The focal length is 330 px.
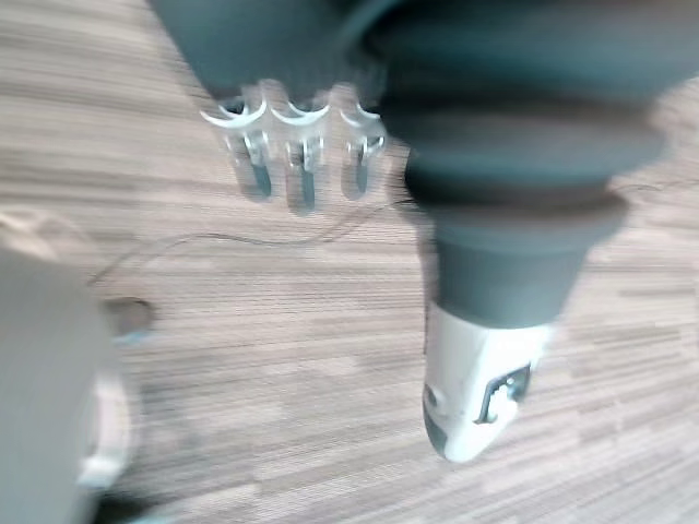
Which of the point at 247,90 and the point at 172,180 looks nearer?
the point at 247,90

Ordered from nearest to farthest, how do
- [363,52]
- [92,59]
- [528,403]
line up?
1. [363,52]
2. [92,59]
3. [528,403]

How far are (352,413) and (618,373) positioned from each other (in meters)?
0.788

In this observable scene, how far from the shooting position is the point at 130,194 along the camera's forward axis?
51.4 centimetres

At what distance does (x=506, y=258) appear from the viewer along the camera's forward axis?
6.7cm

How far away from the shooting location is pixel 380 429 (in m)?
0.651

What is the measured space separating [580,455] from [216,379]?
90.8 cm

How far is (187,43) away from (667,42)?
0.271 feet

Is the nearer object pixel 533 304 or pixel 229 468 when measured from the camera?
pixel 533 304

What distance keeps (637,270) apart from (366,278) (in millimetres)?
865

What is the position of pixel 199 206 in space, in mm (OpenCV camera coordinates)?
(-263, -105, 549)

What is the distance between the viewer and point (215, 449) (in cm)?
53.6

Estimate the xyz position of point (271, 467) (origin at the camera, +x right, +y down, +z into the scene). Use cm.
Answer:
(-14.9, 33.6, 56.8)

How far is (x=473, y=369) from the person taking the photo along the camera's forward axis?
0.083m

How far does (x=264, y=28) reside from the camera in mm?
61

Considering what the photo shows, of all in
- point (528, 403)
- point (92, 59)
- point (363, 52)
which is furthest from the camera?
point (528, 403)

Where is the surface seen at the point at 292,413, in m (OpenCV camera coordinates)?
(-0.117, 0.251, 0.587)

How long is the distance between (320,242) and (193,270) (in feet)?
0.721

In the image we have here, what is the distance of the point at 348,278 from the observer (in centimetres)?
64.4

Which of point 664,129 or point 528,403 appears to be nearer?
point 664,129

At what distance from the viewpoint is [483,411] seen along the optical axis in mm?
90

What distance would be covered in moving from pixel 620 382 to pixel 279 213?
3.342 feet

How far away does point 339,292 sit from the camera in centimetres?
63.5
